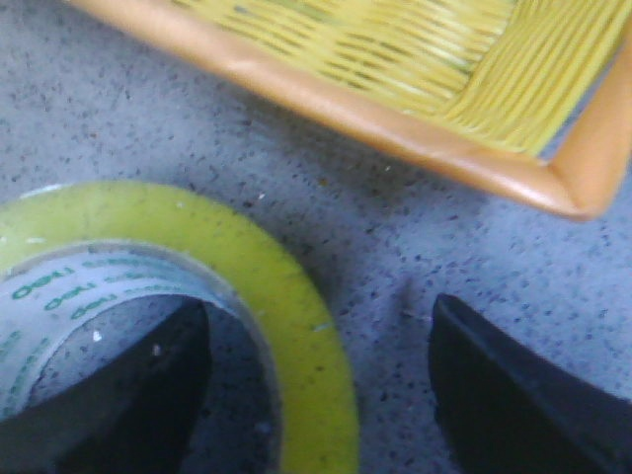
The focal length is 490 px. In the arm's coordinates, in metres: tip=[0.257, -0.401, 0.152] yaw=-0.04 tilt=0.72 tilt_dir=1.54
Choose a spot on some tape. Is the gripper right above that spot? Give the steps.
Tape: at (91, 247)
Where the gripper would land: (315, 355)
Error right in the image ≈ -0.051 m
Error up in the image ≈ 0.021 m
Image right, in the arm's axes = (cos(yaw), sin(yaw)) = (cos(-0.04), sin(-0.04)) = (0.999, -0.040)
Image up, in the arm's axes = (-sin(yaw), cos(yaw)) = (0.040, 0.999)
Move = error right · image right + error up · image up = -0.051 · (0.999, -0.040) + 0.021 · (0.040, 0.999) = (-0.050, 0.023) m
Goal = tip + move = (0.257, -0.401) + (-0.050, 0.023) = (0.207, -0.378) m
Length of the move = √((-0.050)² + 0.023²) = 0.055 m
Lined up (within 0.02 m)? 0.055 ≥ 0.02, so no
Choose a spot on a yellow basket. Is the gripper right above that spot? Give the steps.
Yellow basket: at (459, 88)
Where the gripper would land: (315, 355)
Error right in the image ≈ 0.050 m
Error up in the image ≈ 0.095 m
Image right, in the arm's axes = (cos(yaw), sin(yaw)) = (cos(-0.04), sin(-0.04)) = (0.999, -0.040)
Image up, in the arm's axes = (-sin(yaw), cos(yaw)) = (0.040, 0.999)
Move = error right · image right + error up · image up = 0.050 · (0.999, -0.040) + 0.095 · (0.040, 0.999) = (0.054, 0.093) m
Goal = tip + move = (0.257, -0.401) + (0.054, 0.093) = (0.311, -0.308) m
Length of the move = √(0.054² + 0.093²) = 0.108 m
Lined up (within 0.02 m)? 0.108 ≥ 0.02, so no
